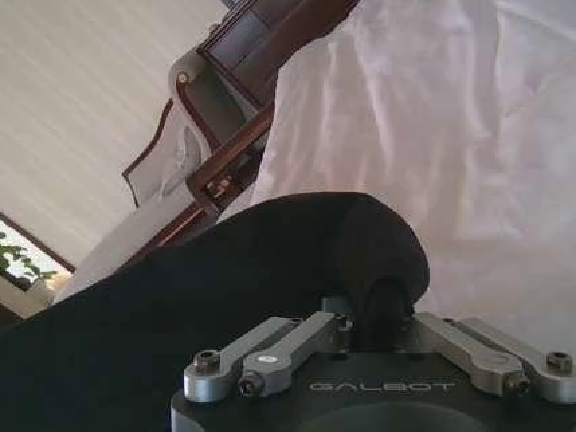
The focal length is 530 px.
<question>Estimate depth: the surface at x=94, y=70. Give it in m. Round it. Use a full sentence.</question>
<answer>The depth of the surface at x=94, y=70 is 3.6 m.</answer>
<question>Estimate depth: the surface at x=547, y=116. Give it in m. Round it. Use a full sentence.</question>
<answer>The depth of the surface at x=547, y=116 is 0.4 m.</answer>
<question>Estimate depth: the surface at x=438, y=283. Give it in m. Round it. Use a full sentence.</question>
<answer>The depth of the surface at x=438, y=283 is 0.4 m.</answer>
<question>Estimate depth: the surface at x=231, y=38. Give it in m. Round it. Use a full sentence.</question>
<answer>The depth of the surface at x=231, y=38 is 3.0 m.</answer>
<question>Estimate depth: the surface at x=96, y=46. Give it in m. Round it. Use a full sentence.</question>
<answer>The depth of the surface at x=96, y=46 is 3.5 m.</answer>
